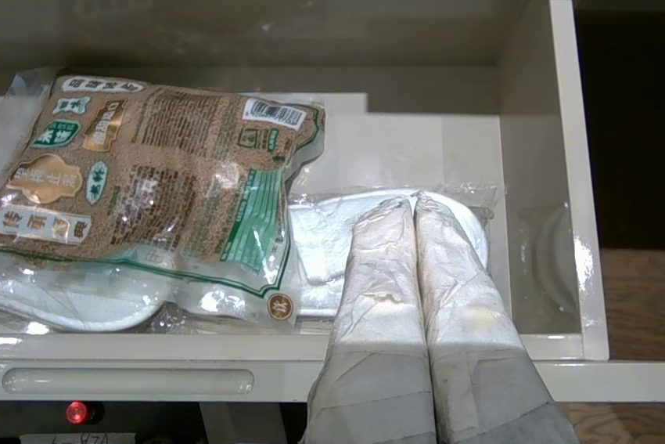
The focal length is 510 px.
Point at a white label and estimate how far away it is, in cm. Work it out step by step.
Position in the image: (263, 111)
Edge pixels: (244, 108), (303, 120)
Apparent size = sqrt((303 - 244)**2 + (120 - 108)**2) = 60 px
Real size ~ 5.3 cm
Distance from the camera = focal length * real size / apparent size = 510 * 5.3 / 60 = 45.0 cm
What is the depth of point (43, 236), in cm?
40.1
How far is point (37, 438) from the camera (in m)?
0.56
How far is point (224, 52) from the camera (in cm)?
47.5
